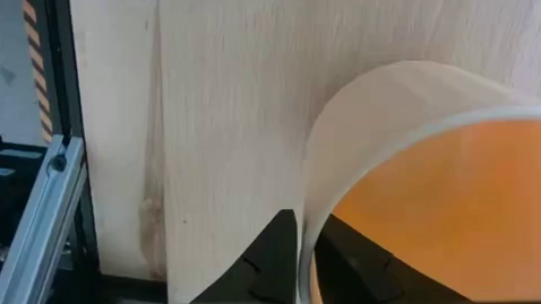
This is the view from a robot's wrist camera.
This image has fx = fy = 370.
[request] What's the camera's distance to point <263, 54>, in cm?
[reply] 20.6 cm.
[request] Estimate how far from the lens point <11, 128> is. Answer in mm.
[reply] 1099 mm.
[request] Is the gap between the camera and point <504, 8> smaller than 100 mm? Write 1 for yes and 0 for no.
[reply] 0
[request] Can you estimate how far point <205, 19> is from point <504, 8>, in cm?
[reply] 15.5 cm.
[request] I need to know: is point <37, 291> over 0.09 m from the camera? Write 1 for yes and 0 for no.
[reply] 1
